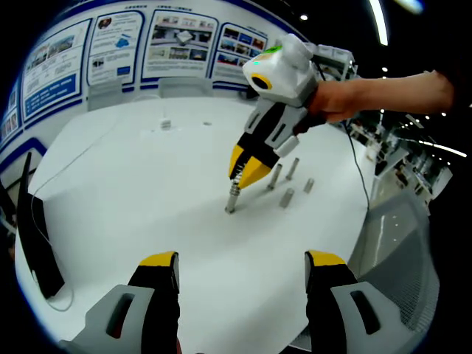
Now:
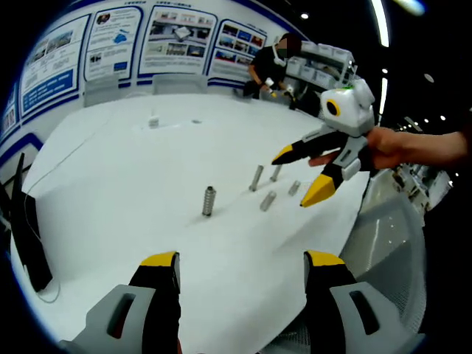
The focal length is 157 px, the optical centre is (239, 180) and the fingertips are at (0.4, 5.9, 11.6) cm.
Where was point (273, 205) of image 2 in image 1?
[291, 202]
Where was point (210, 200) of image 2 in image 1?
[234, 197]
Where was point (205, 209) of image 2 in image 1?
[229, 205]
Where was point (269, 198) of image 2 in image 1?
[287, 195]
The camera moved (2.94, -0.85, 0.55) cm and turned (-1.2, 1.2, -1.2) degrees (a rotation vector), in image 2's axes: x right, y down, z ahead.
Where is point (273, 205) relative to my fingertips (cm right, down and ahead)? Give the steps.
Match in image 1: (291, 202)
Lens distortion: too large to triangulate
Depth ≈ 30.6 cm
Right of the camera ≈ 6.9 cm
Down from the camera ≈ 5.0 cm
From the fingertips = (right, down, depth) − fingertips = (6.9, 5.0, 30.6) − (0.4, 5.9, 11.6) = (6.5, -0.9, 19.0) cm
Between the fingers? no
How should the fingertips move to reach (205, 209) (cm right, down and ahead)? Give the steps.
Match in image 1: (229, 205)
Lens distortion: small
Without the rotation = (229, 205) rotated by (1.2, -1.2, 1.2) degrees = (225, 201)
Disparity in x = 225 − 205 = 20 px
Pixels from centre = 225 − 239 = -14 px
Depth = (focal length × move right − pixels from centre × move ahead) / disparity = (157 × 2.94 − (-14) × 0.55) / 20 = (461.58 − (-7.7)) / 20 = 469.28 / 20 = 23.5 cm
Right of the camera = (x − centre x) × depth / focal length = (205 − 239) × 23.5 / 157 = -5.1 cm
Down from the camera = (y − centre y) × depth / focal length = (209 − 180) × 23.5 / 157 = 4.3 cm
From the fingertips = (right, down, depth) − fingertips = (-5.1, 4.3, 23.5) − (0.4, 5.9, 11.6) = (-5.5, -1.6, 11.9) cm
Between the fingers? no
